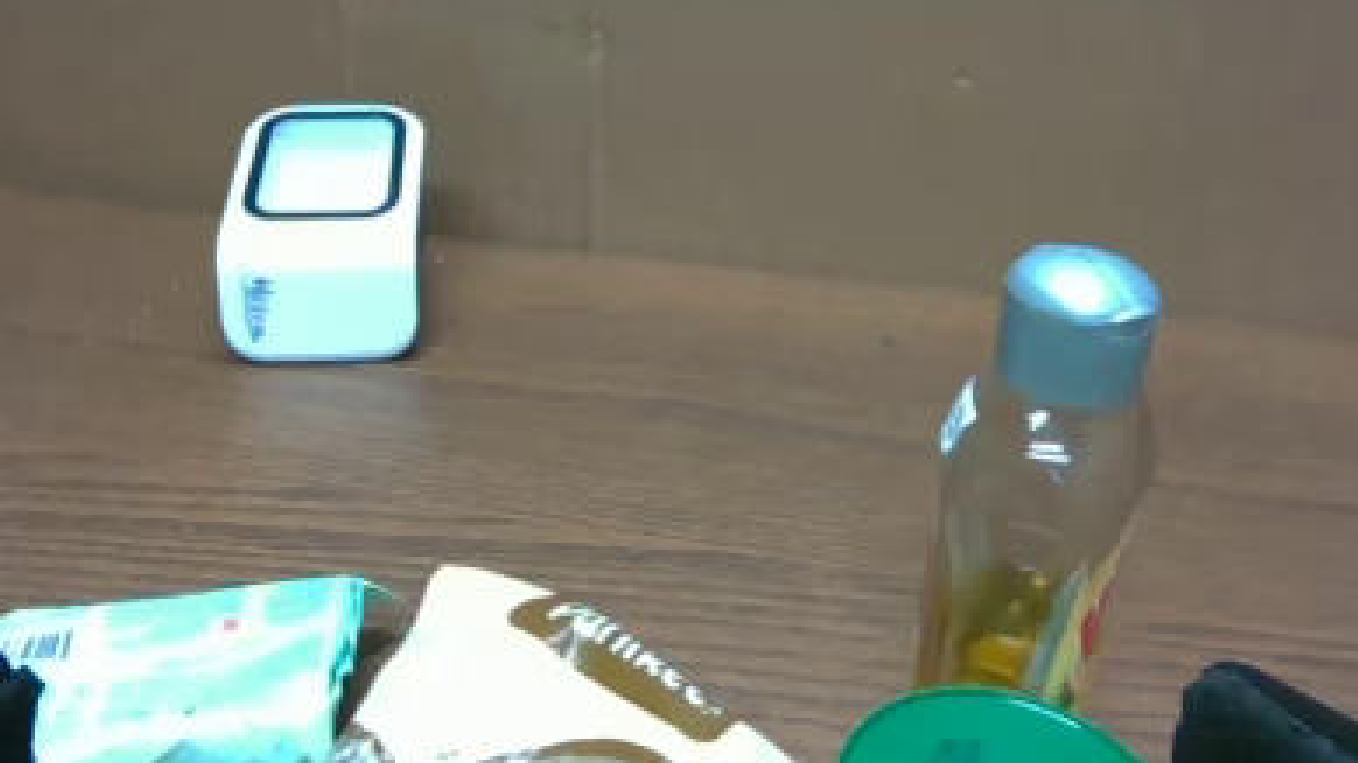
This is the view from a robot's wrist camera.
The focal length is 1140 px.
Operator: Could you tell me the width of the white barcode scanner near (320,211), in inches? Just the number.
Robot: 3.5
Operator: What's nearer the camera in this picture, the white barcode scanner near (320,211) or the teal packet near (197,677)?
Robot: teal packet
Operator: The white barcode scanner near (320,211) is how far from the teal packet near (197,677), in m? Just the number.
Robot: 0.255
